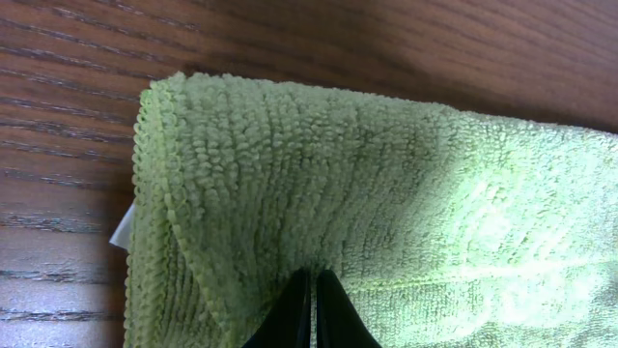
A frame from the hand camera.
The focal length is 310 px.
Could you estimate how far the small white tag @ (121, 232) is from the camera?

Approx. 80 mm

Which is the closer of the two, the spot at (351, 174) or the spot at (577, 88)?

The spot at (351, 174)

How much further away from here is the spot at (446, 165) than the spot at (27, 215)?

Approx. 29 mm

How much distance lies between the small white tag @ (121, 232) and the spot at (33, 255), point to point?

Approx. 19 mm

Give me the depth of the spot at (520, 128).

Approx. 114 mm

Please verify whether the lens is less than 200 mm from the spot at (33, 255).

Yes

From where this photo was taken, how far away is the spot at (523, 189)?

Approx. 120 mm

